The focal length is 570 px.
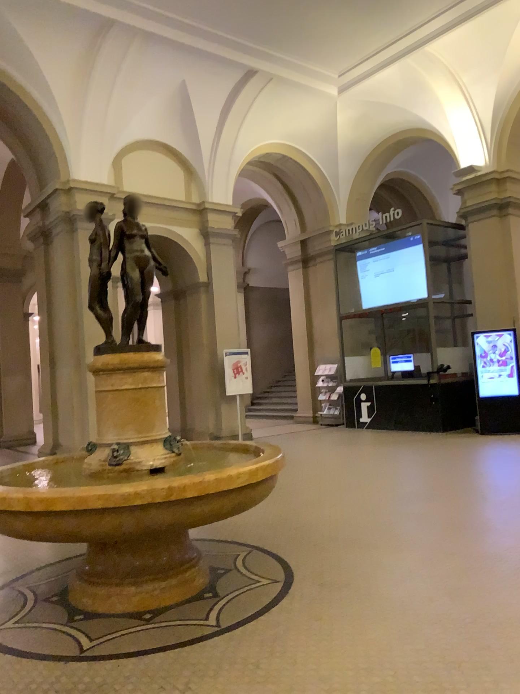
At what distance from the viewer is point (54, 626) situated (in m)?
3.13

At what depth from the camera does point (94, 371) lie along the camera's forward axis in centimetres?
361

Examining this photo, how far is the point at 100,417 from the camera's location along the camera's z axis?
3.59m

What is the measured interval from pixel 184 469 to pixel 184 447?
719 millimetres

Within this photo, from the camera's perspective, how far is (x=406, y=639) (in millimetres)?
2705

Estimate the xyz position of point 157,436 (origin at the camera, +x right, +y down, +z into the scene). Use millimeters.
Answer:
(-659, 628, 3725)

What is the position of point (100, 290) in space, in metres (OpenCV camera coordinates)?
(-1.04, -0.32, 3.75)

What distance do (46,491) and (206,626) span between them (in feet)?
3.56

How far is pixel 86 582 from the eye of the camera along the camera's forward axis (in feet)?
11.2

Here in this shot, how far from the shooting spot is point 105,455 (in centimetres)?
352

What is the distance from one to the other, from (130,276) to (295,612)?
7.33ft

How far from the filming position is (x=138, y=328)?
12.3 feet

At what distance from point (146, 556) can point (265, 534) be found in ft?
4.08

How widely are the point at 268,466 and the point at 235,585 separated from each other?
0.80 meters

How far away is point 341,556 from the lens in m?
3.93

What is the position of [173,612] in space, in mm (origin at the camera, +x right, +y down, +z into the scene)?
(-479, 1530, 3221)

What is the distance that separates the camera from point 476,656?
2.53 metres

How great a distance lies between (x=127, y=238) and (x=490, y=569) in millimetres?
3083
